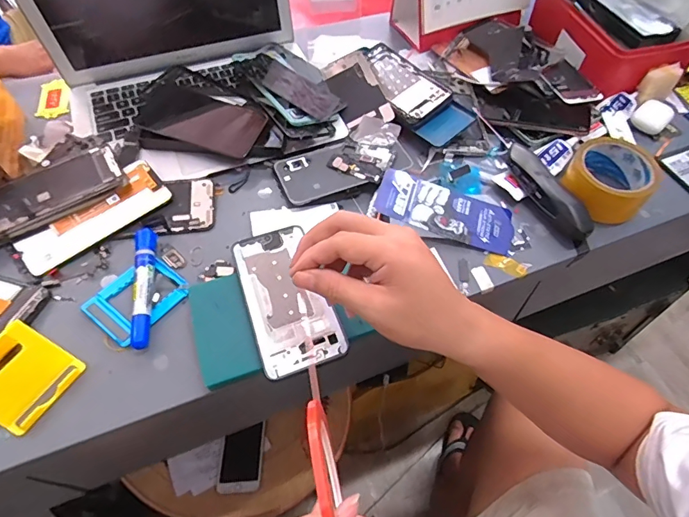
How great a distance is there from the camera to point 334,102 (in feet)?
1.97

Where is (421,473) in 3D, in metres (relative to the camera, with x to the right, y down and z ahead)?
(0.185, 0.509, 1.035)

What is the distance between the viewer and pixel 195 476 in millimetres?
803

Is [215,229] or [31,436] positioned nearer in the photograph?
[31,436]

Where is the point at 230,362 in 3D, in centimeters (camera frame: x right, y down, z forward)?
(-10.3, 9.5, 41.1)

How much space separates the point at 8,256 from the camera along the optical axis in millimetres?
491

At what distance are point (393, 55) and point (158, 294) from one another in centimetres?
45.1

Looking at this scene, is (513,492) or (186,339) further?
(513,492)

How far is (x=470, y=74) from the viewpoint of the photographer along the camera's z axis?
2.102 ft

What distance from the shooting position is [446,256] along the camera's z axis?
47.7cm

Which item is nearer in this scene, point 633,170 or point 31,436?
point 31,436

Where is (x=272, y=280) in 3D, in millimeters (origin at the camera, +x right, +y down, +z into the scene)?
(-71, 22, 443)

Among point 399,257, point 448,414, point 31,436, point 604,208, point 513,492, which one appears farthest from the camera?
point 448,414

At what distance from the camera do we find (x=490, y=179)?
53.5 centimetres

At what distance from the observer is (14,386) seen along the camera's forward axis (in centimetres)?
39.5

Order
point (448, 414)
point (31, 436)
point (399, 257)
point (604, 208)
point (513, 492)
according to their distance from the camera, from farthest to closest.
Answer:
1. point (448, 414)
2. point (513, 492)
3. point (604, 208)
4. point (31, 436)
5. point (399, 257)

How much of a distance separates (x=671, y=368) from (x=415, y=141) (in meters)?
1.07

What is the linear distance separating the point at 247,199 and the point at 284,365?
225 mm

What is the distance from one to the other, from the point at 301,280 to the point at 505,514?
0.42 m

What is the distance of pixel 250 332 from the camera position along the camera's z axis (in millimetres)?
426

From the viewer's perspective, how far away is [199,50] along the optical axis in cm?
65.9

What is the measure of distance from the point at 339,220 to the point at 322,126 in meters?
0.28

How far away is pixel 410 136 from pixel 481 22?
0.28 m
